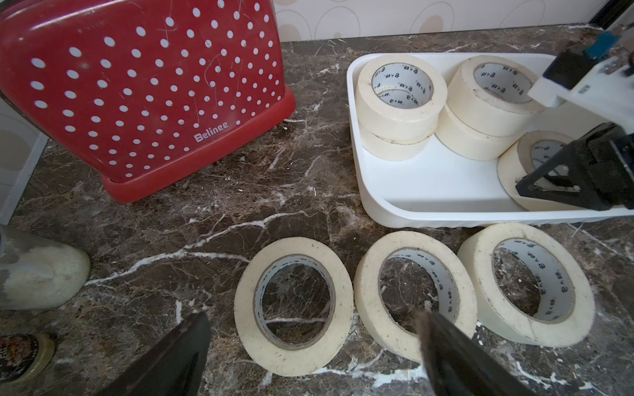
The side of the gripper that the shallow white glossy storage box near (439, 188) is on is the right.
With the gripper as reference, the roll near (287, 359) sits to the left.
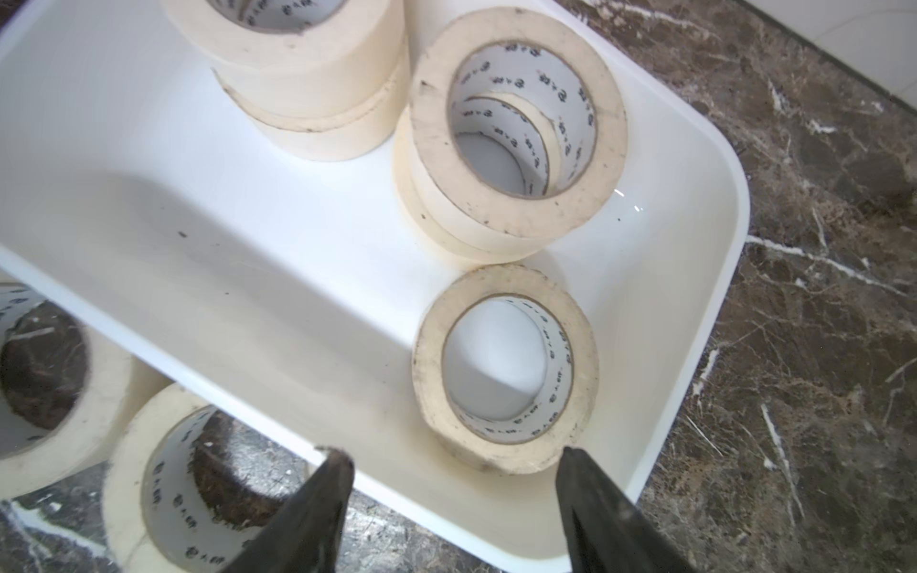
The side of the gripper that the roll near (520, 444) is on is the right.
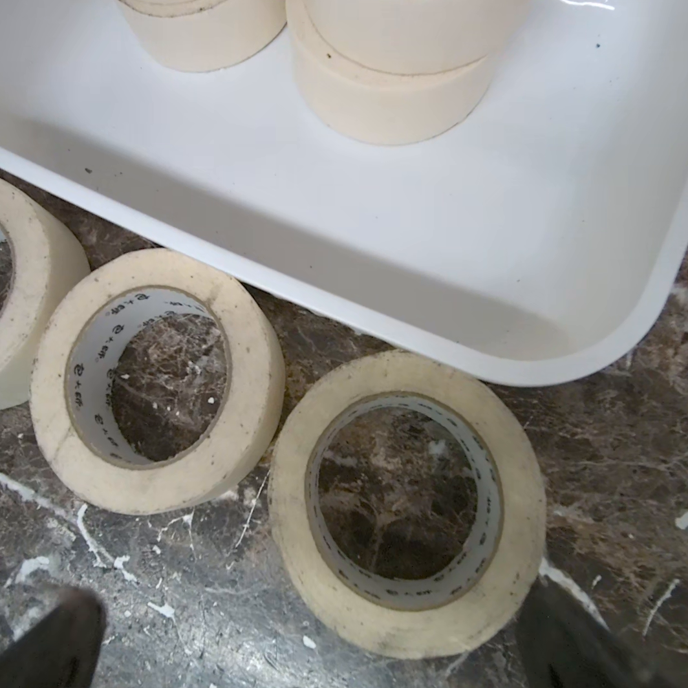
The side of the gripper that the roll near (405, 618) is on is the right.
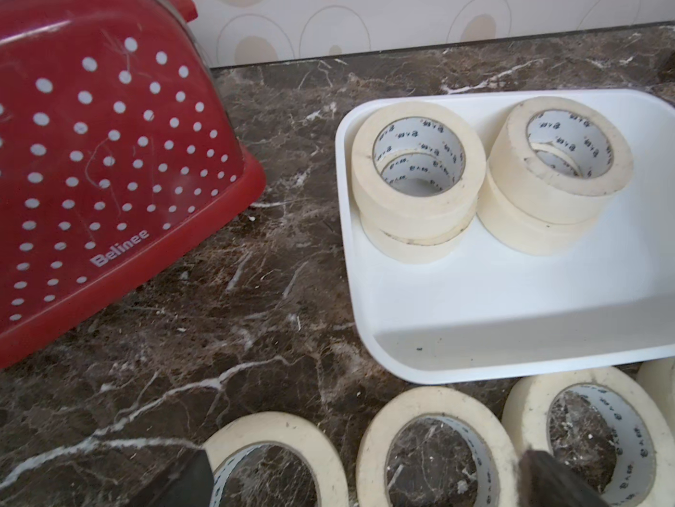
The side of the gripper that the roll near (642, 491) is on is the right.
